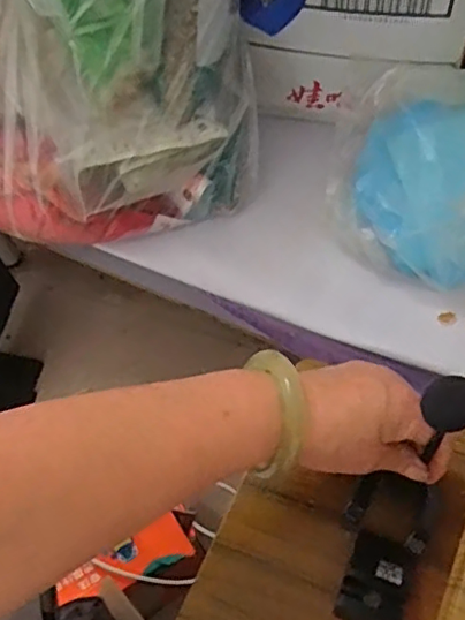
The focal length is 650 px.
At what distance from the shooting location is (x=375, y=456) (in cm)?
37.2

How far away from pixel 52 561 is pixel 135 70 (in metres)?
0.498

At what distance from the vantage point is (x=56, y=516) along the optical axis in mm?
274

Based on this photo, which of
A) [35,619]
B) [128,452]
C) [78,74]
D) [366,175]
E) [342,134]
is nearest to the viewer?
[128,452]

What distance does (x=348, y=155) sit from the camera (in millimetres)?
774

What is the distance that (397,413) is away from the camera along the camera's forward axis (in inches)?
14.44

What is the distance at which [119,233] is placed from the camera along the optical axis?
2.451 feet

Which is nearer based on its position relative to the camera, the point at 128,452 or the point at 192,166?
the point at 128,452

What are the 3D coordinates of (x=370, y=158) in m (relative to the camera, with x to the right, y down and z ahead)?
(0.153, -0.167, 0.731)

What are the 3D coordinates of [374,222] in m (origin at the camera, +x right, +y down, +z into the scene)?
(0.148, -0.089, 0.681)

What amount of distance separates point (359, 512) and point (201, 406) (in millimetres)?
160

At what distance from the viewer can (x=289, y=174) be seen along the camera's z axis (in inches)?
30.26

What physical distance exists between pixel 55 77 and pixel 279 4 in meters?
0.222

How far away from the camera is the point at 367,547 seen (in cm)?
41.2

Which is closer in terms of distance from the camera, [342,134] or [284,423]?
[284,423]

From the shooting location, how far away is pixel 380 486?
424 millimetres

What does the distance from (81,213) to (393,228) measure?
1.074ft

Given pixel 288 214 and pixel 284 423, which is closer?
pixel 284 423

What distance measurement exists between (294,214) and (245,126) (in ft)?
0.373

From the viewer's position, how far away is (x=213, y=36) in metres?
0.642

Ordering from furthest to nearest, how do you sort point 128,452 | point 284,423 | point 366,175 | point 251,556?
1. point 366,175
2. point 251,556
3. point 284,423
4. point 128,452

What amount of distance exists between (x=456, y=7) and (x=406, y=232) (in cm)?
22.0

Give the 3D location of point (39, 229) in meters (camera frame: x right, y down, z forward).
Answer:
(-0.214, -0.088, 0.734)
